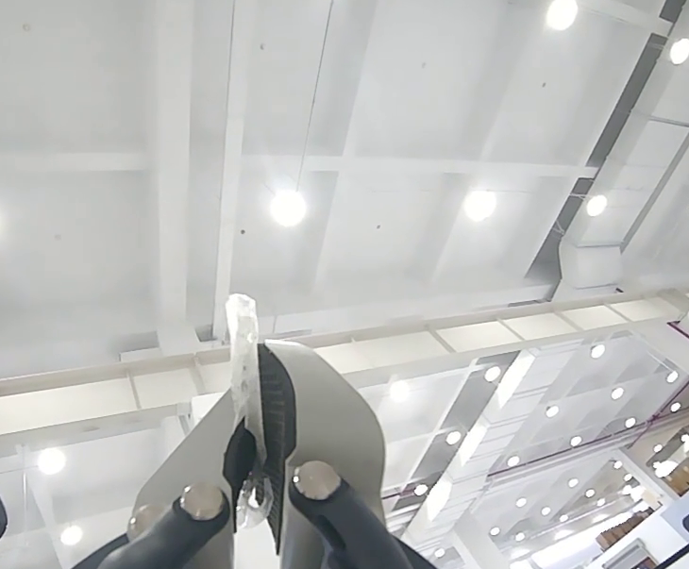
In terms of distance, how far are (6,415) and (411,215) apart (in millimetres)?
4506

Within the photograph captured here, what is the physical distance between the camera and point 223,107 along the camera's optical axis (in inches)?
161.86

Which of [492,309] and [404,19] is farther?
[492,309]

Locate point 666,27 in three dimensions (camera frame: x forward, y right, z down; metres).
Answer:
(5.499, 3.435, -2.727)

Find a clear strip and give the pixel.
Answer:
[243,328]

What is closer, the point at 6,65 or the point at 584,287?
the point at 6,65

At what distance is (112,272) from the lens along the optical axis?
4.227 m

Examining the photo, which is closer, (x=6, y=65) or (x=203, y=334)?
(x=6, y=65)

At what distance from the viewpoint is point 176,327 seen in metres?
4.451

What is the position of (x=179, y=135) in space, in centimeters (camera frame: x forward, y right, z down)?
(380.2, -138.1, -121.1)

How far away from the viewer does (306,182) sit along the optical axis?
4.724 metres

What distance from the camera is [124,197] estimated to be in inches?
157.94

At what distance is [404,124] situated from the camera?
4874mm

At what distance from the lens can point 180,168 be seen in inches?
153.49

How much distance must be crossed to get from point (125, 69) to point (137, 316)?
2.262 m

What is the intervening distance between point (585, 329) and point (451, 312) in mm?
1696

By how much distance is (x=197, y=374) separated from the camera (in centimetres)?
403.4

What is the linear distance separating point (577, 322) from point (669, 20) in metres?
3.491
